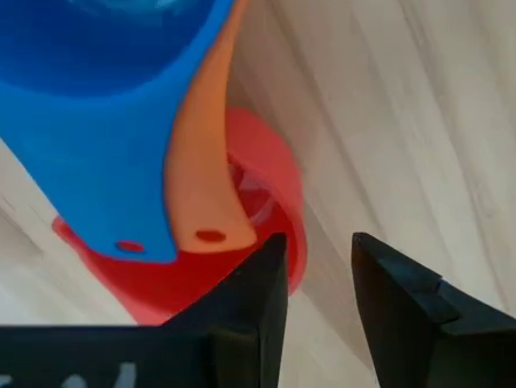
The up/down offset of the light blue cup from the tool axis, in the gripper's frame, is 5 cm up.
From the hand's current position, the light blue cup is to the left.
